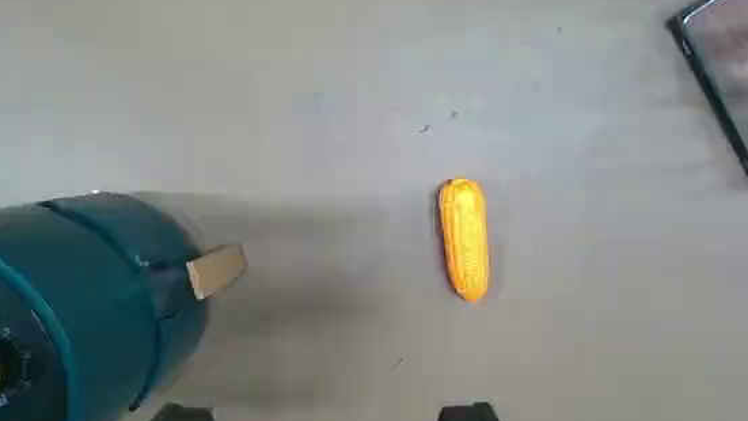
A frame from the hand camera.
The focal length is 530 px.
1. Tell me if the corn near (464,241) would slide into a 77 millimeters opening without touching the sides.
Yes
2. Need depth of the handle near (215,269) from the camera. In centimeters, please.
51.5
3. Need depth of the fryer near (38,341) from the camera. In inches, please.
13.6
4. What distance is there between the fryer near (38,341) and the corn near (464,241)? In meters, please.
0.389
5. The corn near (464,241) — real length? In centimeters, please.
13.2
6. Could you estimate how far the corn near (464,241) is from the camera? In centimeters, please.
55.1
